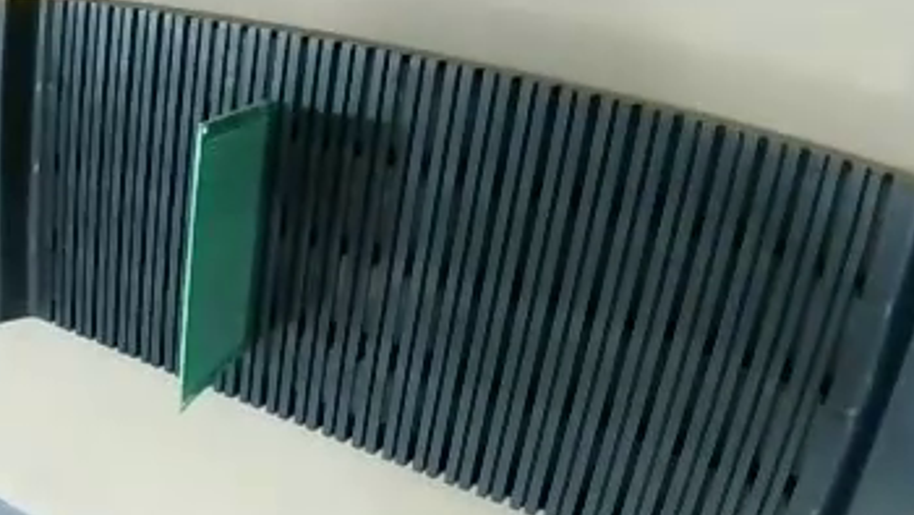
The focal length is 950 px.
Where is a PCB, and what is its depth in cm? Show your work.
Pixel: (225, 252)
Endpoints: (207, 388), (239, 110)
Size in the image = √((239 - 207)² + (388 - 110)²) = 280 px
Real size ≈ 12.2 cm
Distance from the camera = focal length · real size / size in the image = 950 · 12.2 / 280 = 41.4 cm
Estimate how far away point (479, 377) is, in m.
0.396
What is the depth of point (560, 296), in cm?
36.9
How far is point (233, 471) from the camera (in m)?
0.492
